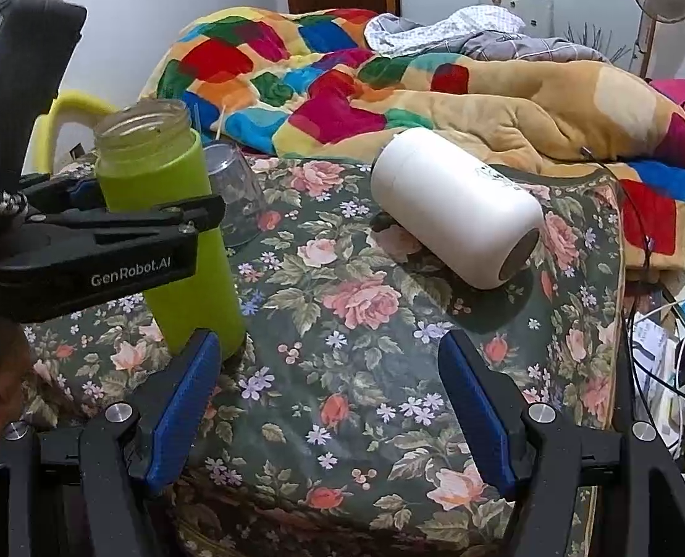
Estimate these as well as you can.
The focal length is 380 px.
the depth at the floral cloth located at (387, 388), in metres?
roughly 0.263 m

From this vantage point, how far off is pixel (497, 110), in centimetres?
roughly 57.9 cm

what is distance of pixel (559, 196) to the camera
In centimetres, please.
roughly 38.4 cm

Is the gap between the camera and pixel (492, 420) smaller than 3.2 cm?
no

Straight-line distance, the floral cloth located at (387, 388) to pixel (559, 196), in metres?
roughly 0.302 m

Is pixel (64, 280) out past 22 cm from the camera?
no

